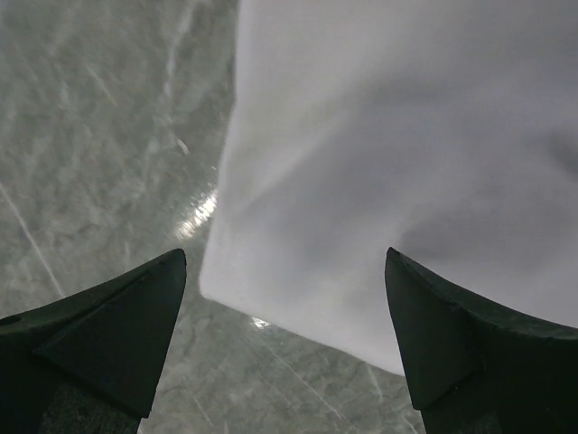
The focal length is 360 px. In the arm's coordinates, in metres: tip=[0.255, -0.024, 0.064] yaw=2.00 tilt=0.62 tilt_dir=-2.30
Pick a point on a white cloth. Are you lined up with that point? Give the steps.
White cloth: pixel (410, 126)
Where the gripper would land if lowered vertically: (313, 221)
Gap right in the picture ≈ 0.046 m
Gap up in the picture ≈ 0.053 m
Picture right, in the arm's axes = (cos(yaw), sin(yaw)) = (cos(2.00), sin(2.00)) = (-0.416, 0.909)
Picture up, in the arm's axes = (-sin(yaw), cos(yaw)) = (-0.909, -0.416)
Move = gap right × picture right + gap up × picture up = 0.046 × (-0.416, 0.909) + 0.053 × (-0.909, -0.416) = (-0.067, 0.020) m
New position = tip + move = (0.255, -0.024) + (-0.067, 0.020) = (0.188, -0.004) m
Distance to move = √((-0.067)² + 0.020²) = 0.070 m
Lined up (within 0.02 m)? 0.070 ≥ 0.02, so no
